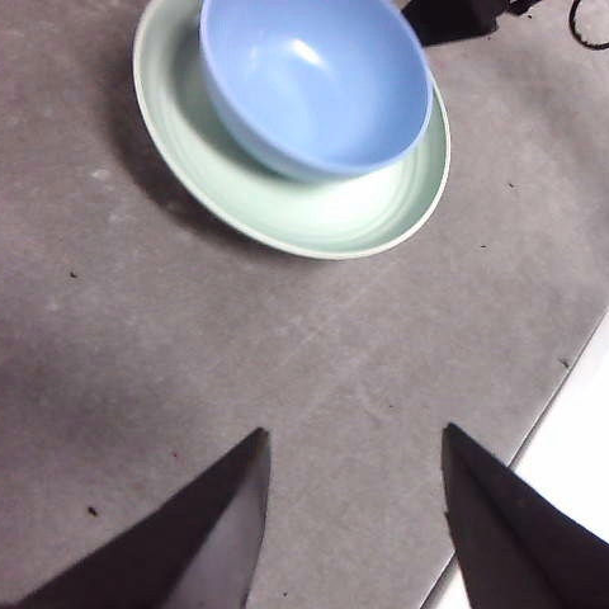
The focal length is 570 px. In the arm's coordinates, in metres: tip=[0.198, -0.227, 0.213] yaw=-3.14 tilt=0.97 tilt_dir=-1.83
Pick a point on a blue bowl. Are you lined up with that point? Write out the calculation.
Blue bowl: at (319, 83)
Where the gripper would land if it went straight down: (221, 572)
Gap right in the picture ≈ 0.025 m
Gap up in the picture ≈ 0.317 m
Picture right, in the arm's axes = (cos(yaw), sin(yaw)) = (cos(-3.14), sin(-3.14)) = (-1.000, -0.002)
Picture up, in the arm's axes = (-sin(yaw), cos(yaw)) = (0.002, -1.000)
Move = gap right × picture right + gap up × picture up = 0.025 × (-1.000, -0.002) + 0.317 × (0.002, -1.000) = (-0.024, -0.317) m
New position = tip + move = (0.198, -0.227) + (-0.024, -0.317) = (0.174, -0.544) m
Distance to move = √((-0.024)² + (-0.317)²) = 0.318 m
Lined up (within 0.02 m)? 0.318 ≥ 0.02, so no
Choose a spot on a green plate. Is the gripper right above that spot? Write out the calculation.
Green plate: at (353, 218)
Where the gripper would land if it went straight down: (221, 572)
Gap right in the picture ≈ 0.061 m
Gap up in the picture ≈ 0.226 m
Picture right, in the arm's axes = (cos(yaw), sin(yaw)) = (cos(-3.14), sin(-3.14)) = (-1.000, -0.002)
Picture up, in the arm's axes = (-sin(yaw), cos(yaw)) = (0.002, -1.000)
Move = gap right × picture right + gap up × picture up = 0.061 × (-1.000, -0.002) + 0.226 × (0.002, -1.000) = (-0.061, -0.226) m
New position = tip + move = (0.198, -0.227) + (-0.061, -0.226) = (0.137, -0.453) m
Distance to move = √((-0.061)² + (-0.226)²) = 0.234 m
Lined up (within 0.02 m)? 0.234 ≥ 0.02, so no
